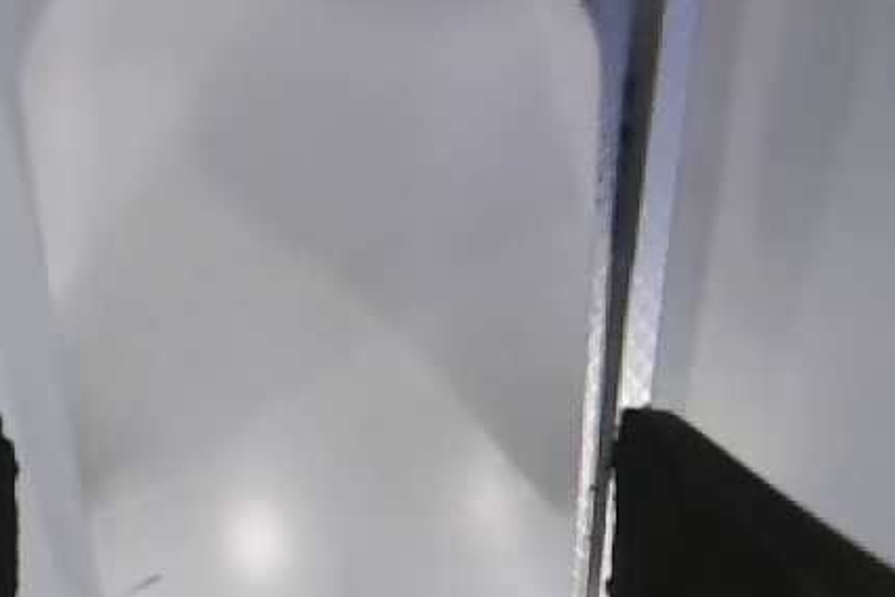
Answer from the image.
Input: Euclidean distance, fingertips → the eraser at (317, 323)?
Output: around 1.9 centimeters
